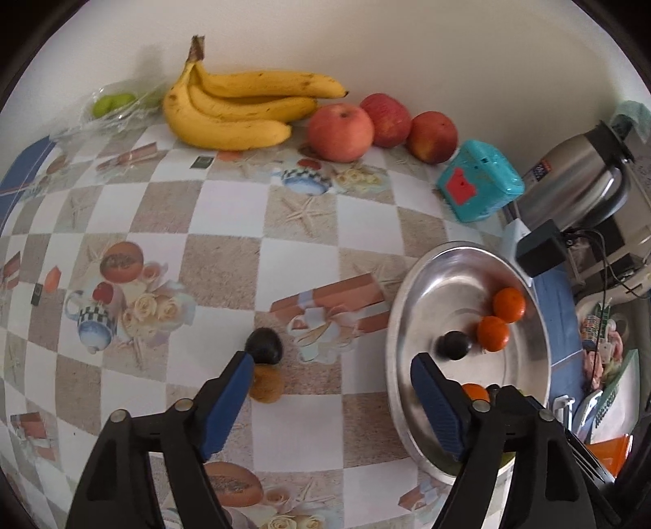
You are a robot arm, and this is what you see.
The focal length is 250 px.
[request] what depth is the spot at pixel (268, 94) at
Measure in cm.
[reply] It's 22.6 centimetres away.
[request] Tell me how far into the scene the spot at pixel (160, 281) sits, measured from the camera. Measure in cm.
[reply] The camera is 17.0 centimetres from the spot at pixel (160, 281).
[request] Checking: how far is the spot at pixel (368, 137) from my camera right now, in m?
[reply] 0.229 metres, roughly.
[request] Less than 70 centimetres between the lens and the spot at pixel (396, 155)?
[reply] Yes.
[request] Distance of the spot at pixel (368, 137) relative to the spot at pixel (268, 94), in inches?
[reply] About 5.2 inches apart.
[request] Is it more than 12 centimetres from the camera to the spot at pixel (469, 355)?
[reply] Yes.
